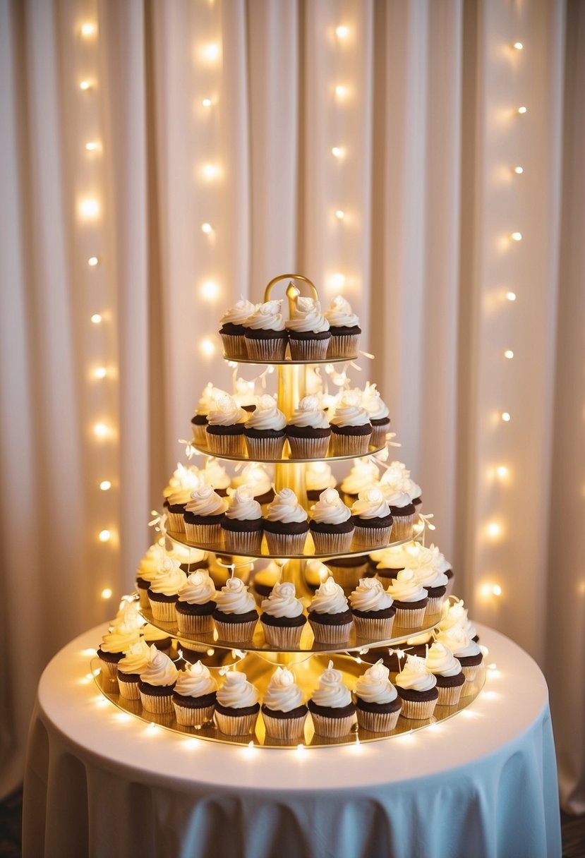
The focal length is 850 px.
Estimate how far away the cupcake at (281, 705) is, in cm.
195.6
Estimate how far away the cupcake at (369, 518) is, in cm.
212.9
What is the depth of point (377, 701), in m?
1.994
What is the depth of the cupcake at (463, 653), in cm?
219.7
